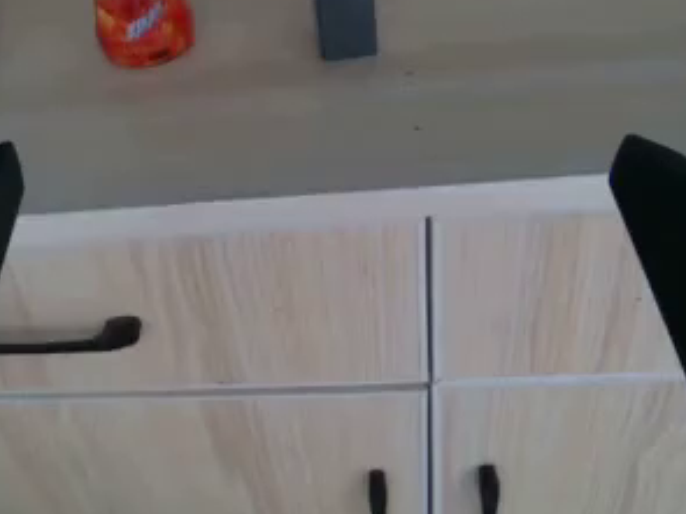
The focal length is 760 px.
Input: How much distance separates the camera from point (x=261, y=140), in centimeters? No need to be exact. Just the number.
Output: 42
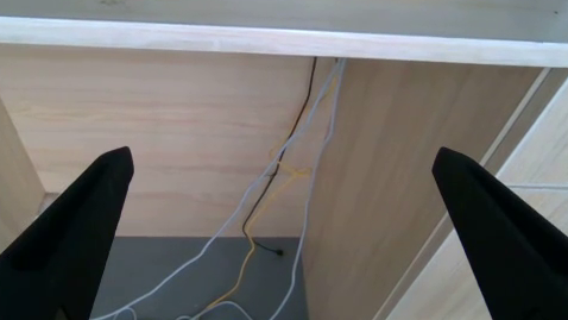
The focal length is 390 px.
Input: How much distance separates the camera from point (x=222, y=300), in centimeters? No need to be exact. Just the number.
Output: 113
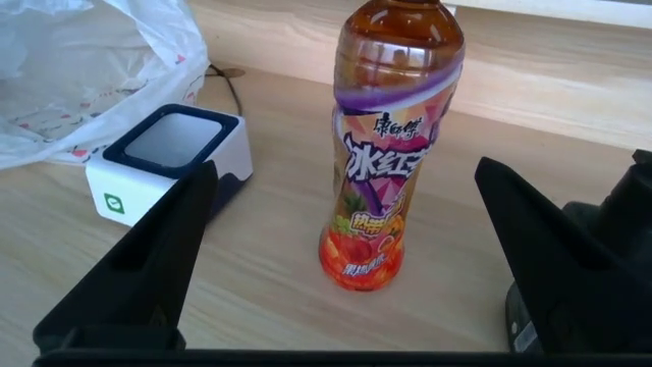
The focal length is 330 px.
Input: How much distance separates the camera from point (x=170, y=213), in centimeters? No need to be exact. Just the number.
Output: 9
